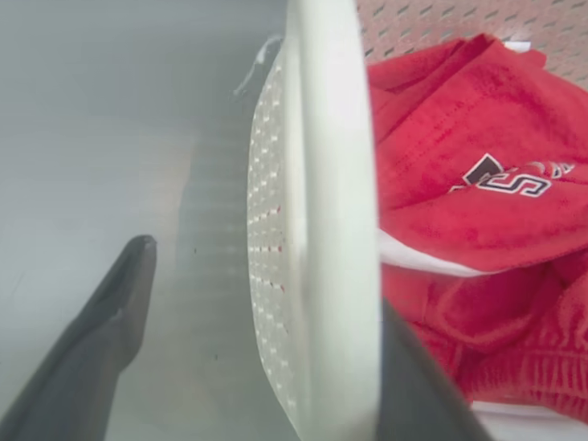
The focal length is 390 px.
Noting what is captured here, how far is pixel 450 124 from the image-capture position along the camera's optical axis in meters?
0.197

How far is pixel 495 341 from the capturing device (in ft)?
0.619

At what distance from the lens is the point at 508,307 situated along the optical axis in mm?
199

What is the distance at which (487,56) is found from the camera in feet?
0.638

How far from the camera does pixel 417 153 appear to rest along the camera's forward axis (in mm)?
197

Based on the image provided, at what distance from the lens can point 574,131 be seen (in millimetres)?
201

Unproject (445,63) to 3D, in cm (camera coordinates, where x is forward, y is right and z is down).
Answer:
(20.5, 7.5, -7.8)

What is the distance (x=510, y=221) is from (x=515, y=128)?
0.048m

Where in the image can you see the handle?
(330,191)

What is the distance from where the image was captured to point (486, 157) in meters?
0.201

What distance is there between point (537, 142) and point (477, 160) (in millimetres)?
31

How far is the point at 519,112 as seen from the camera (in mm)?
201

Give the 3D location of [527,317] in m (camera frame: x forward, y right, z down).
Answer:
(0.190, 0.105, 0.044)
